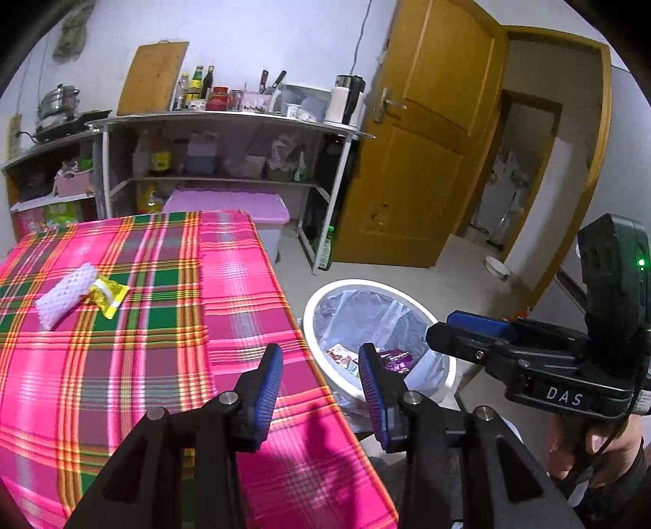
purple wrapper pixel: (393, 359)
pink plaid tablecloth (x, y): (142, 366)
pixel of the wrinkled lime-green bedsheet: No wrinkled lime-green bedsheet in this image
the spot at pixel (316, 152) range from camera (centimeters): 124.1
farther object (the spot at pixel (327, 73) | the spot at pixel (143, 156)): spot at pixel (327, 73)
